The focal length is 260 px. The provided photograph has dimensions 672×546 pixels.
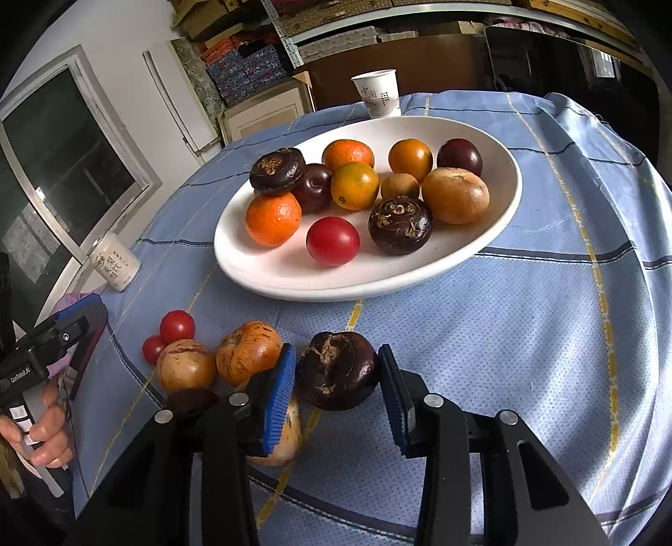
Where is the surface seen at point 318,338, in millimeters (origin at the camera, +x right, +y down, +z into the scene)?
(-10, 25, 125)

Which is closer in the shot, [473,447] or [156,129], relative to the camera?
[473,447]

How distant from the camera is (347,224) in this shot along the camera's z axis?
0.503 feet

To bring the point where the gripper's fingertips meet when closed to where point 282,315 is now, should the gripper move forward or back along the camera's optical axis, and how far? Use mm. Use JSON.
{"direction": "forward", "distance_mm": 39}

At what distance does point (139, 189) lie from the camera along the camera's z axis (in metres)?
1.038

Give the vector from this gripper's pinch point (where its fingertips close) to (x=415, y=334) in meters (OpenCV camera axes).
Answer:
(0.040, -0.011, 0.002)

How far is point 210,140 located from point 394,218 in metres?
1.656

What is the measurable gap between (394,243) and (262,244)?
0.103 m

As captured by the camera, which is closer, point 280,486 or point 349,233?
point 280,486

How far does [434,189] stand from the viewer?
14.3 cm

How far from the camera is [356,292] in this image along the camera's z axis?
0.373 feet

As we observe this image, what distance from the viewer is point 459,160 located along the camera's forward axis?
16.0 cm

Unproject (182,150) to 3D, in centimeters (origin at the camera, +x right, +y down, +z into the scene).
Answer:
(-90.2, -79.0, 114.5)

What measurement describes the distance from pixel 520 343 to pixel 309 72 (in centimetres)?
140.5

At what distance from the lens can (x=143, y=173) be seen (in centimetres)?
102.1

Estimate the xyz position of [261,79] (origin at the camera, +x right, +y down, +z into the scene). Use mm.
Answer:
(-441, -1197, 1091)

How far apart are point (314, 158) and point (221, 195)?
18.4 cm

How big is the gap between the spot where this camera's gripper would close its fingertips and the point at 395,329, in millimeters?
34

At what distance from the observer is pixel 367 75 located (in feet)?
1.078

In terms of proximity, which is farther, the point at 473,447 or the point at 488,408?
the point at 488,408

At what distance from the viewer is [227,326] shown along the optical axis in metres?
0.180

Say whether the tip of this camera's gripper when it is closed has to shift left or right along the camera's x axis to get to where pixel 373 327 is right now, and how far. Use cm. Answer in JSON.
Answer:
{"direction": "right", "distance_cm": 1.9}

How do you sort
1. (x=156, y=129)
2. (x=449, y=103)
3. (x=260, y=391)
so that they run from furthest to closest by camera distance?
1. (x=156, y=129)
2. (x=449, y=103)
3. (x=260, y=391)

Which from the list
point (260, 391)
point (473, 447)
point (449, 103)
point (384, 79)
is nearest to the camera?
point (473, 447)

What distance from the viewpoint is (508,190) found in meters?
0.129

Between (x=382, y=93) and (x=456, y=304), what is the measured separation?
0.358 metres

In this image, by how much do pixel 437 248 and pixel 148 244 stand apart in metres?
0.464
